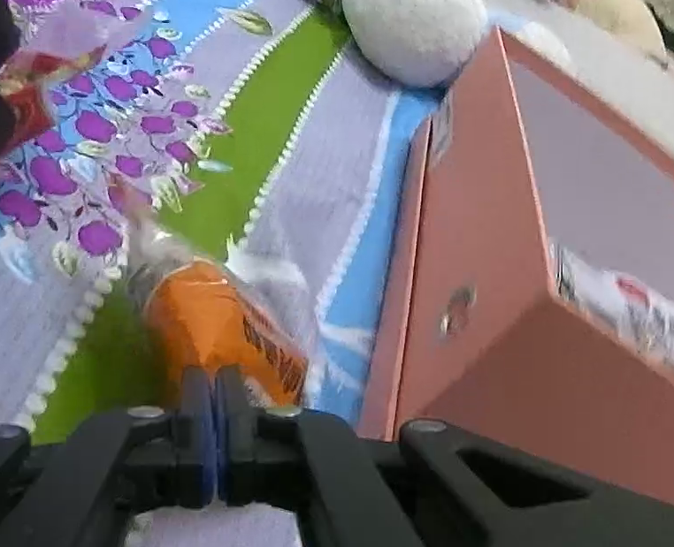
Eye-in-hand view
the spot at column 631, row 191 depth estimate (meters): 0.48
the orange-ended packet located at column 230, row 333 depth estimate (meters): 0.17
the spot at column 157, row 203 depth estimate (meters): 0.30
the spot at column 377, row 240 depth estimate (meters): 0.38
